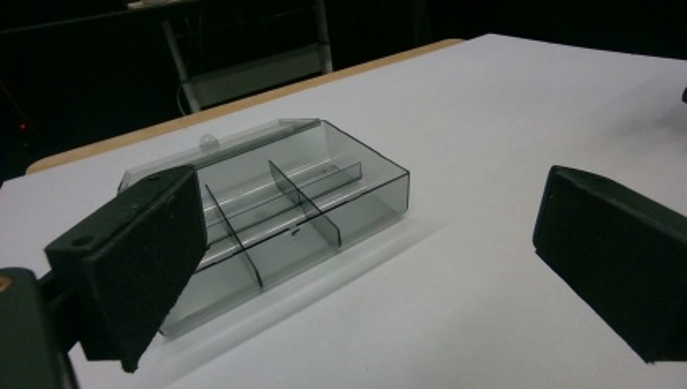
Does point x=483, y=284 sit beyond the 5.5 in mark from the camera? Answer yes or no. Yes.
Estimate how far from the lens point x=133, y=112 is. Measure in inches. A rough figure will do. Around 70 in.
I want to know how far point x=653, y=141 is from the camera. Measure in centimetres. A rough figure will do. Around 33 cm.
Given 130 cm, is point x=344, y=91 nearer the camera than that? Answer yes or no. Yes.
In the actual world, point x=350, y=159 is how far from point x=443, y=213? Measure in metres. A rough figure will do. Around 0.09 m.
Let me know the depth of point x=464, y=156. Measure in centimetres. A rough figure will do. Around 35 cm.
